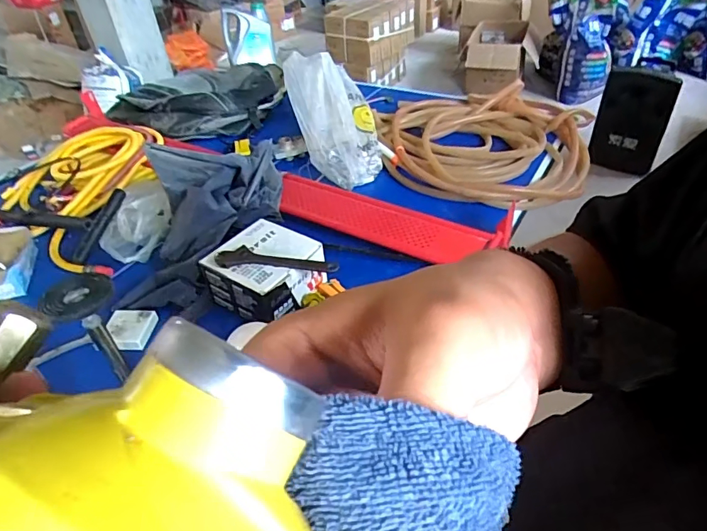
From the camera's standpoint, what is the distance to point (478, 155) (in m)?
1.49

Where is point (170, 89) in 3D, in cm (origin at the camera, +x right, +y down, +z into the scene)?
(-74.2, -71.5, 197.0)

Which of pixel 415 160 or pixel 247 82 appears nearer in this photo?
pixel 415 160

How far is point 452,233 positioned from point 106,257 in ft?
2.80

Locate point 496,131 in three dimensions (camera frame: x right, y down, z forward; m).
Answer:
(0.488, -0.454, 1.609)

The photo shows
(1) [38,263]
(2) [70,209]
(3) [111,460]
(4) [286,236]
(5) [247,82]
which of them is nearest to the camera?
(3) [111,460]

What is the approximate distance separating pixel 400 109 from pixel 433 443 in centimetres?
178.9

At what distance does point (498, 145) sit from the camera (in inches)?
60.98

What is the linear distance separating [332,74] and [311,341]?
1.45 m

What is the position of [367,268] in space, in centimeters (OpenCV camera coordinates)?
(3.5, 0.6, 111.2)

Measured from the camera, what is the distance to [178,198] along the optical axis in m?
1.22

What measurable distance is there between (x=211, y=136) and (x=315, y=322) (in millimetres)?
1813

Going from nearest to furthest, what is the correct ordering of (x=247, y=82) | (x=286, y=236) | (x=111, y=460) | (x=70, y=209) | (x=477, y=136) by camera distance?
(x=111, y=460) < (x=286, y=236) < (x=70, y=209) < (x=477, y=136) < (x=247, y=82)

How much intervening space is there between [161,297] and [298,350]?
970mm

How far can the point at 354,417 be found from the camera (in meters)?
0.09

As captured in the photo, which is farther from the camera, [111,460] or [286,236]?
[286,236]

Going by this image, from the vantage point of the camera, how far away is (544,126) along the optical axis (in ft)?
5.31

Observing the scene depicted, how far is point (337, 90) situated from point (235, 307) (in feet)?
2.67

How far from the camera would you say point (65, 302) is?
70.2 centimetres

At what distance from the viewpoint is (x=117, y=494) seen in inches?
2.21

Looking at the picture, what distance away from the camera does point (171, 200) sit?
1.24 metres

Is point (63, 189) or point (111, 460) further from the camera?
point (63, 189)

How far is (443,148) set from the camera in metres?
1.55
